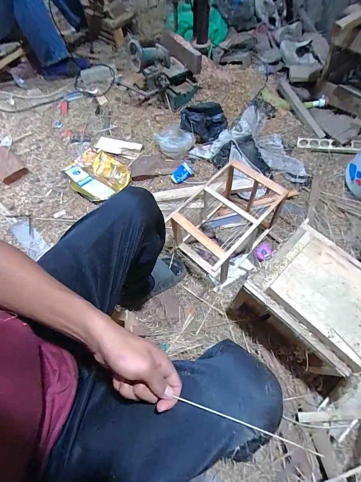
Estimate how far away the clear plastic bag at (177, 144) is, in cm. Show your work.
Endpoints: (160, 151), (193, 134)
Actual size ≈ 16.2 cm
Apparent size = √((193 - 160)² + (151 - 134)²) = 37 px
Focal length ≈ 250 px
Depth = focal length × actual size / apparent size = 250 × 16.2 / 37 = 109.5 cm
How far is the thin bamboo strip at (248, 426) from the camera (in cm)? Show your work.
Endpoints: (174, 396), (323, 456)
Actual size ≈ 20.1 cm
Apparent size = √((323 - 174)² + (456 - 396)²) = 161 px
Depth = focal length × actual size / apparent size = 250 × 20.1 / 161 = 31.2 cm
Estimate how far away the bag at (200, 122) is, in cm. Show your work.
Endpoints: (180, 122), (227, 122)
Actual size ≈ 21.0 cm
Apparent size = 227 - 180 = 47 px
Depth = focal length × actual size / apparent size = 250 × 21.0 / 47 = 111.7 cm
